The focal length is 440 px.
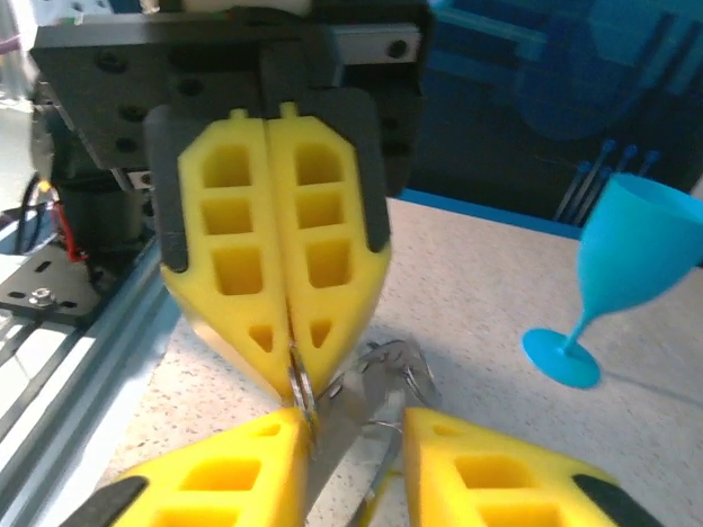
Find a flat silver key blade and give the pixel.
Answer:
(339,435)

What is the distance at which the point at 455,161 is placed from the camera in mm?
675

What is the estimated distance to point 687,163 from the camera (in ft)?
2.20

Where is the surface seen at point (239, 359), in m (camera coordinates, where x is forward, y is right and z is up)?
(0.094, -0.024, -0.021)

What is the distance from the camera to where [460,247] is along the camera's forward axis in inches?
21.73

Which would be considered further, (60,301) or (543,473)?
(60,301)

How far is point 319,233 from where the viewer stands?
0.10 meters

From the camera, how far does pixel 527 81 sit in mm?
609

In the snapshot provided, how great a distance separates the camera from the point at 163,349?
31.2 centimetres

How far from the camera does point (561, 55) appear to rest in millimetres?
589

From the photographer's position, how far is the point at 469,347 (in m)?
0.39

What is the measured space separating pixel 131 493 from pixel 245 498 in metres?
0.02

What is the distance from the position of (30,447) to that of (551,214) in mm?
722

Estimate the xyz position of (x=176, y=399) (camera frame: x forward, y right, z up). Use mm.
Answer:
(279, -112, -87)

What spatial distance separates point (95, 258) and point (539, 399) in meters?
0.38

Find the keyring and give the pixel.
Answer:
[300,389]

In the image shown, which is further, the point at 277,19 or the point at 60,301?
the point at 60,301

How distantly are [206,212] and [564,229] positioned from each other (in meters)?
0.72

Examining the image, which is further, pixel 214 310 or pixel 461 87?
pixel 461 87
